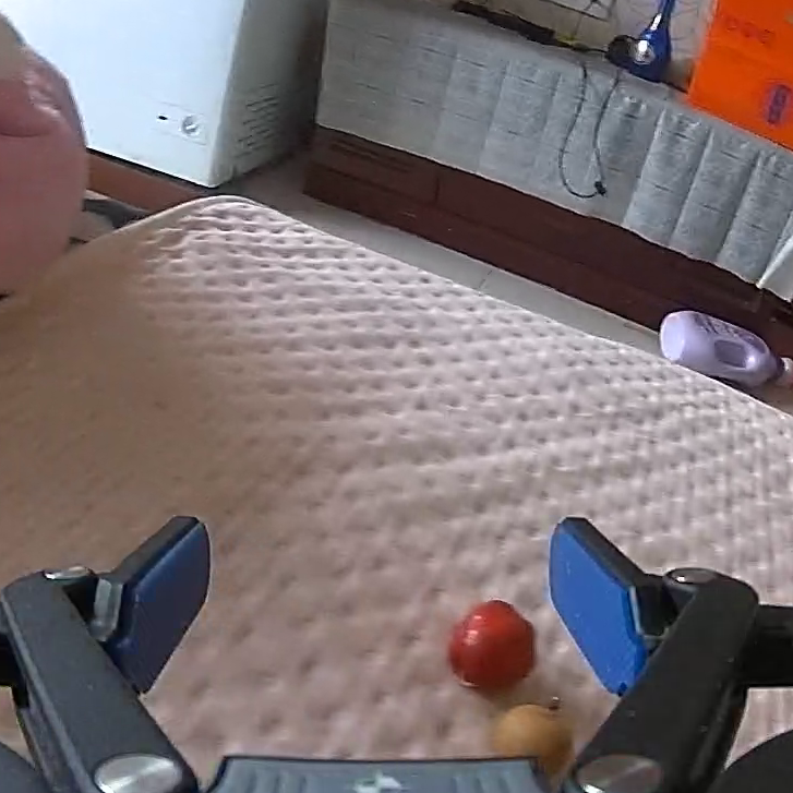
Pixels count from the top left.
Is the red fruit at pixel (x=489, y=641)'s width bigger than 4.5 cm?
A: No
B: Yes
A
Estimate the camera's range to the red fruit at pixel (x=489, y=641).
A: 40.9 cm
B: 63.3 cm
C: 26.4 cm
C
